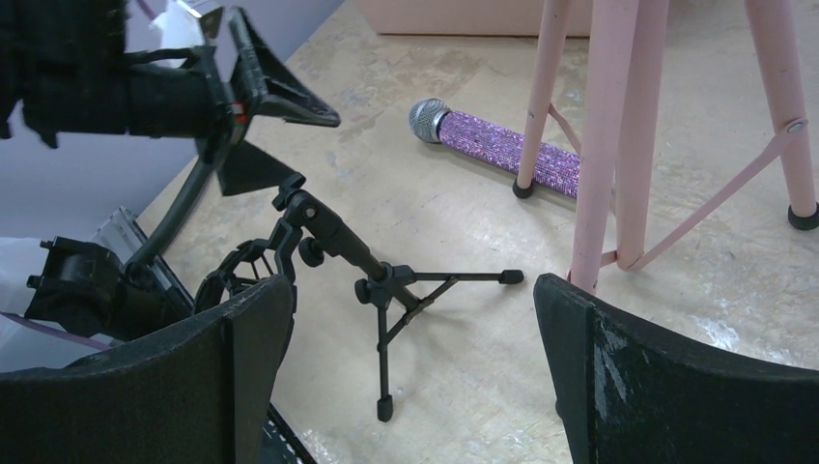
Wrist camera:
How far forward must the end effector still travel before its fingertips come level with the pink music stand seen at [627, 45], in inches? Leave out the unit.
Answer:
2.0
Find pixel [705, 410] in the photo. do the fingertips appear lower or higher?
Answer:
higher
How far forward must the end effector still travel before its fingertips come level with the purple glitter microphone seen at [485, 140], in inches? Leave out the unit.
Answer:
10.8
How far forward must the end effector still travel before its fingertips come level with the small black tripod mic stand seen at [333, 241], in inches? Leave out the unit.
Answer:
3.7
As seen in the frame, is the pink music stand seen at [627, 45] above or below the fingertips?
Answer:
above
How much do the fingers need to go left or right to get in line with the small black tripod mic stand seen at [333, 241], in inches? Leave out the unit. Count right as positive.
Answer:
-2.1
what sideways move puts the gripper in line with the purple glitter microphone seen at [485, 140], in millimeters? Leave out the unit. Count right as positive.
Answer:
73
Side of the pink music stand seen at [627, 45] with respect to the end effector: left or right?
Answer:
right
